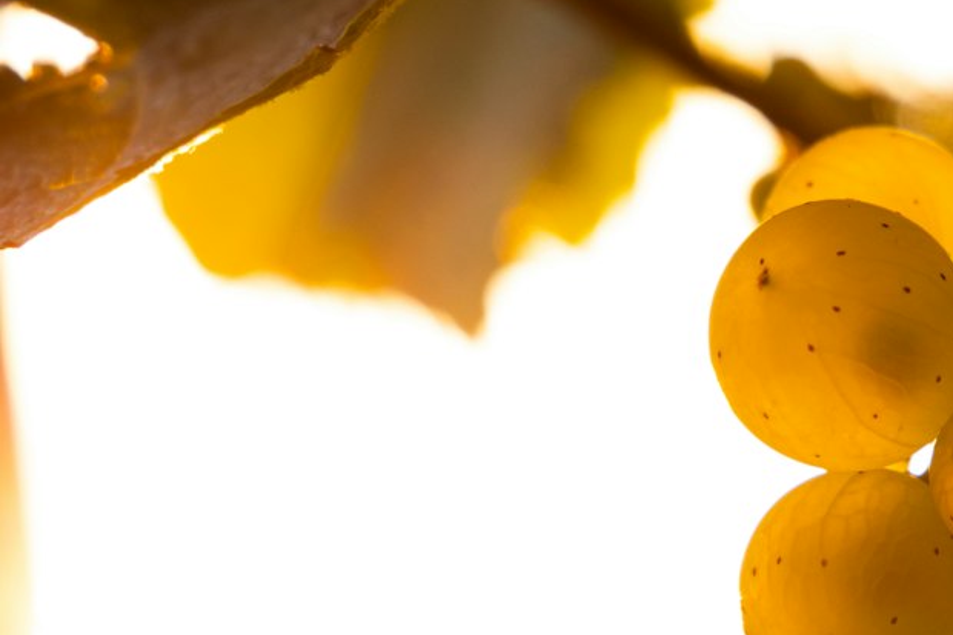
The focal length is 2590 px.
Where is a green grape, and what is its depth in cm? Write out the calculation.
Location: (841, 335)
Opposite edges: (761, 226), (924, 443)
Span in the image = √((924 - 761)² + (443 - 226)²) = 271 px
True span ≈ 1.5 cm
Distance from the camera = focal length × true span / span in the image = 2590 × 1.5 / 271 = 14.3 cm
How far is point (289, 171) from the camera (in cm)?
30.3
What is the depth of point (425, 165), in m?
0.320
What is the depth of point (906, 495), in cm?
14.0
